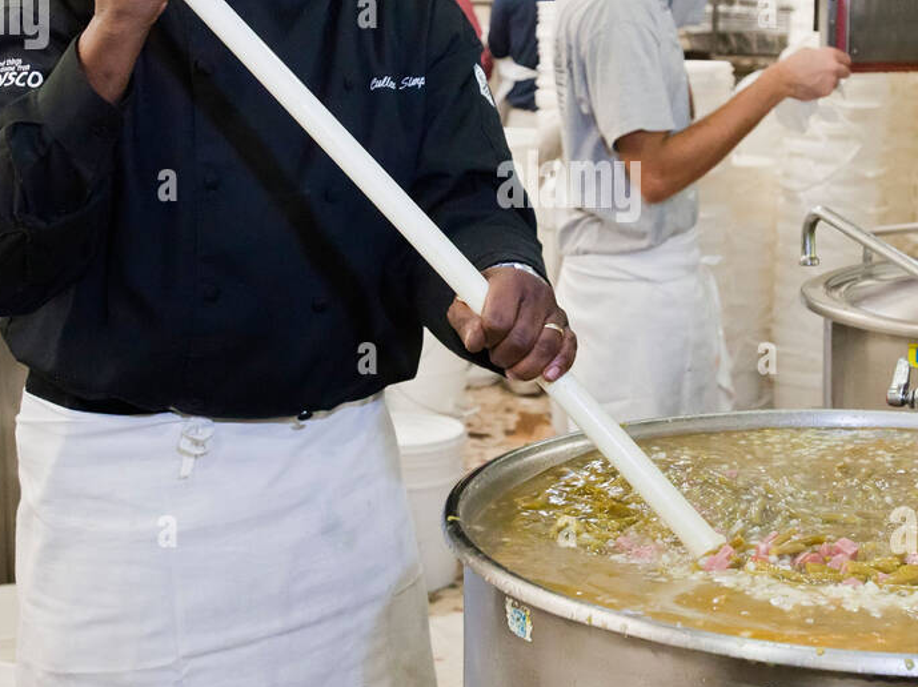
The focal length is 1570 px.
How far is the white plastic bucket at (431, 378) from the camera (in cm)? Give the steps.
Edge pixels: (429, 332), (429, 413)
True size ≈ 24.5 cm
Size in the image = 413 - 332 = 81 px
Distance from the camera = focal length × true size / size in the image = 1570 × 24.5 / 81 = 474.9 cm
